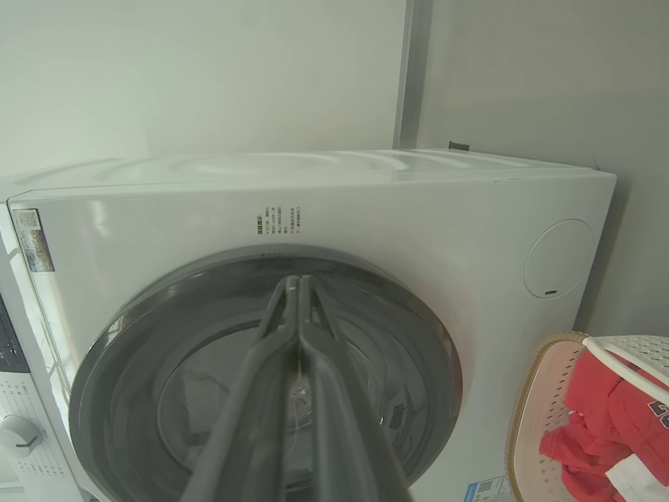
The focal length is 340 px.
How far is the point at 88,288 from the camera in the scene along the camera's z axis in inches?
14.54

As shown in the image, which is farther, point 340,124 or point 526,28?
point 340,124

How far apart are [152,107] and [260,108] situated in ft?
0.850

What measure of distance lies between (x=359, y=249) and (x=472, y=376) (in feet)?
0.901

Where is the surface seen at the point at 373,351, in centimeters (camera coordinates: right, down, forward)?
(5.2, 13.3, 45.0)

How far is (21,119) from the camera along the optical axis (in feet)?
2.552

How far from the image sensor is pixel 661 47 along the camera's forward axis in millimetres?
431

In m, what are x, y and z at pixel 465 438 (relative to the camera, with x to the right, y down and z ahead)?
(0.215, 0.307, 0.549)

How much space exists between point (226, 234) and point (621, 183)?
52.7cm

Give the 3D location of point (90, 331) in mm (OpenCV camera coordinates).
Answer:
(-289, 95, 382)

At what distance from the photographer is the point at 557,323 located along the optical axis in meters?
0.514

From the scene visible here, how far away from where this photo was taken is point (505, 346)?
506 millimetres

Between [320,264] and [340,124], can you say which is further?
[340,124]

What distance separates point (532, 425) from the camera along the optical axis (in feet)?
1.540

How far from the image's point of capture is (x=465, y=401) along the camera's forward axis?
1.708 feet

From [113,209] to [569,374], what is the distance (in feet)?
1.868

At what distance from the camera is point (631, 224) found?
0.473 meters

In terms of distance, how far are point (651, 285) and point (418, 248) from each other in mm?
306

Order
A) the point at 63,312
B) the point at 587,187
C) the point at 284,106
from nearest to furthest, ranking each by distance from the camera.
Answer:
the point at 63,312 → the point at 587,187 → the point at 284,106

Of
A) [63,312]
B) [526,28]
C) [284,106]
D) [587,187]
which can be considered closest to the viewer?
[63,312]

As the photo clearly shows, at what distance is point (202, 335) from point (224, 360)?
0.192 feet

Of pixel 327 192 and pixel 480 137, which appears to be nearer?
pixel 327 192

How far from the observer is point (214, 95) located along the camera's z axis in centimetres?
84.7
